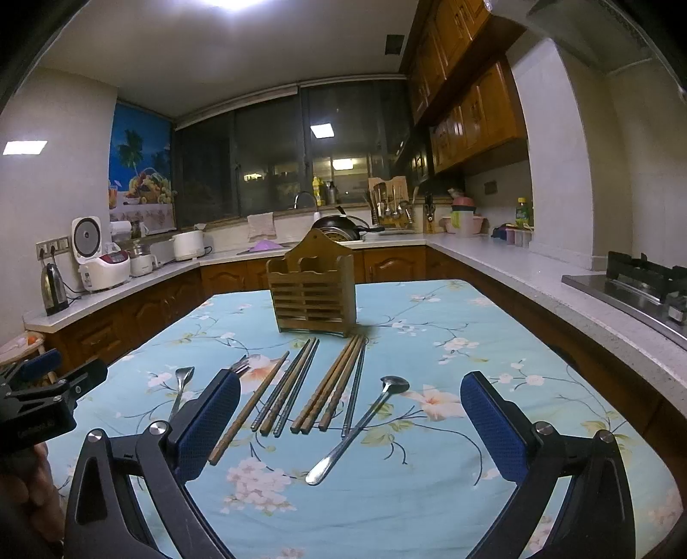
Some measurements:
The slatted wooden utensil holder near (311, 282) is roughly 156 millimetres across.
distance from the slatted wooden utensil holder near (311, 282) to the light-blue floral cloth near (418, 486) is roughly 350 millimetres
Seen from the camera, the light-blue floral cloth lies at a depth of 166 millimetres.
Going straight from the wooden chopstick near (273, 373) to the rice cooker near (189, 245) covers 1785 millimetres.
